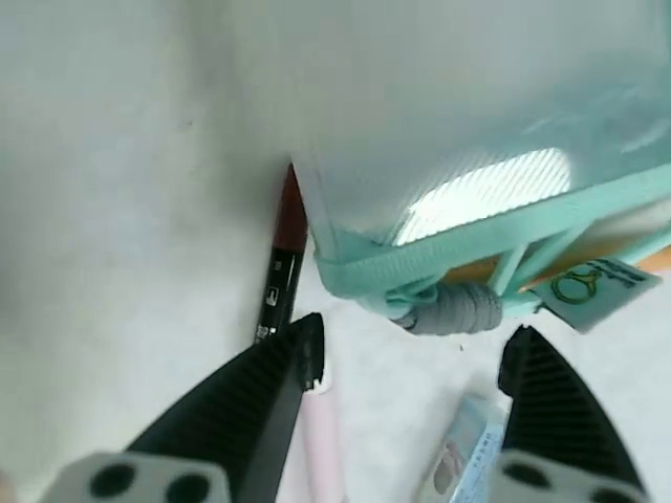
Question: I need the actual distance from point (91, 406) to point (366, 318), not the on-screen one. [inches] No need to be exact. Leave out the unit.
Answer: 4

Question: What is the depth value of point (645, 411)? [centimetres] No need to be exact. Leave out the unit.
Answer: 20

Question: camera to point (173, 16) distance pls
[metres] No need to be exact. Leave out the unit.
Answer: 0.13

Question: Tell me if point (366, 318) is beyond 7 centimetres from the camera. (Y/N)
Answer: Y

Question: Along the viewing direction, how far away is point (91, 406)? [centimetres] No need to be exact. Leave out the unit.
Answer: 15

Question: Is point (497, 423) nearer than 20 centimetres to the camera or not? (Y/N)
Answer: Y

